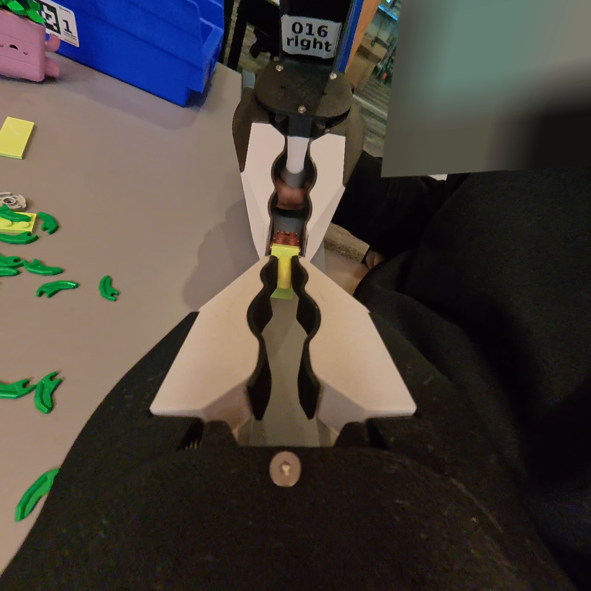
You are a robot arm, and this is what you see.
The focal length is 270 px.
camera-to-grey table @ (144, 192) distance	22.6 centimeters
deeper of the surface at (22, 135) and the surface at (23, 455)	The surface at (22, 135)
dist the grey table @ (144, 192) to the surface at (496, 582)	27.8 centimeters
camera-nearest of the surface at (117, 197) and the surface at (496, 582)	The surface at (496, 582)
